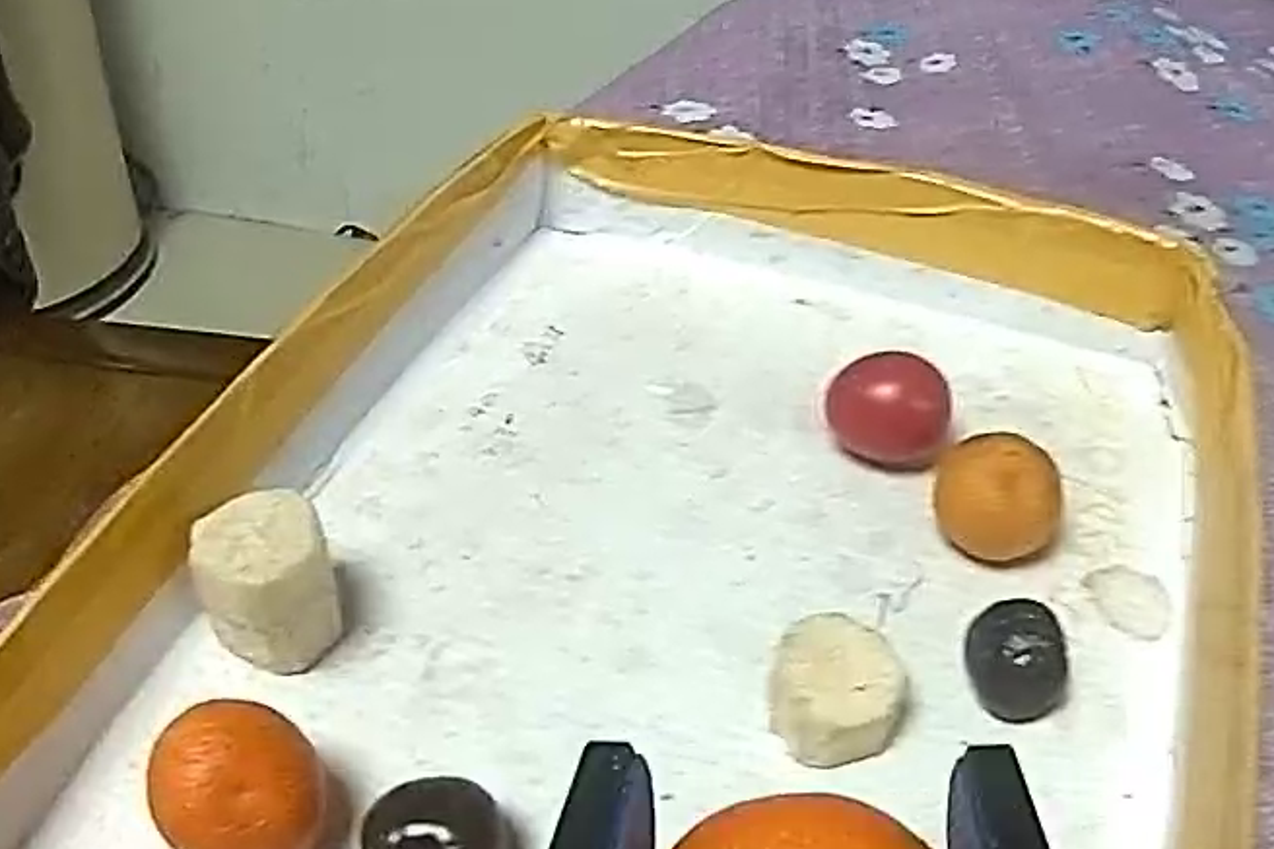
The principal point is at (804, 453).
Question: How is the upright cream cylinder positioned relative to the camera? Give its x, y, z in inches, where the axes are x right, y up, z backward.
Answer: (-4.2, -0.9, -8.7)

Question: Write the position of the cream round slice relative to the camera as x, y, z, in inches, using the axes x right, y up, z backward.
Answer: (0.3, -1.8, -9.2)

